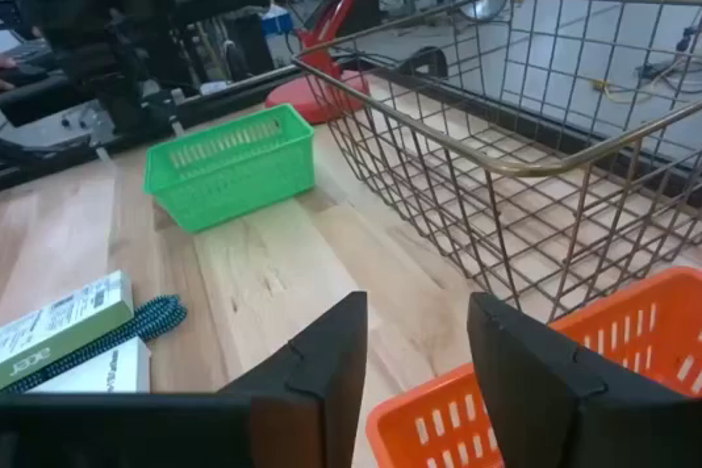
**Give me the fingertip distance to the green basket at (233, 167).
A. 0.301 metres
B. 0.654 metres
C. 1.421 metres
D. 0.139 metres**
A.

